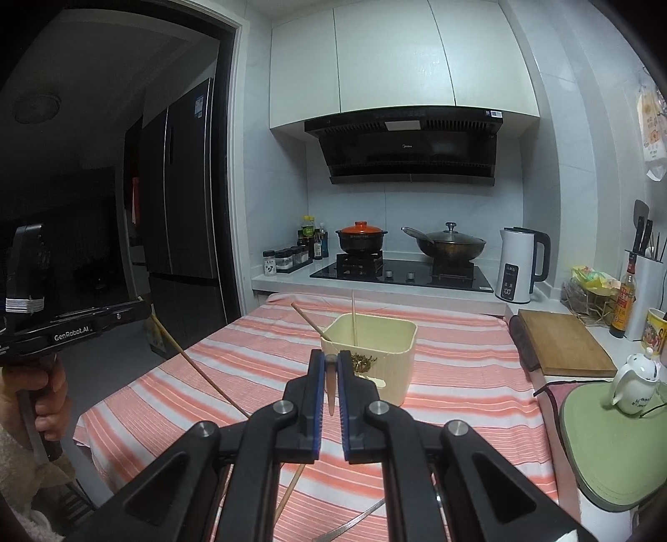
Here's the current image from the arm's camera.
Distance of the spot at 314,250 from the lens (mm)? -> 1452 mm.
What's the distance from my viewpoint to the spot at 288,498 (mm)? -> 253 mm.
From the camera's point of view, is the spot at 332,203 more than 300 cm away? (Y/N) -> N.
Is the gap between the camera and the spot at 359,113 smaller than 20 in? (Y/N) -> N.
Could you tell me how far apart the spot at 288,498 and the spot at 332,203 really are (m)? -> 1.449 m.
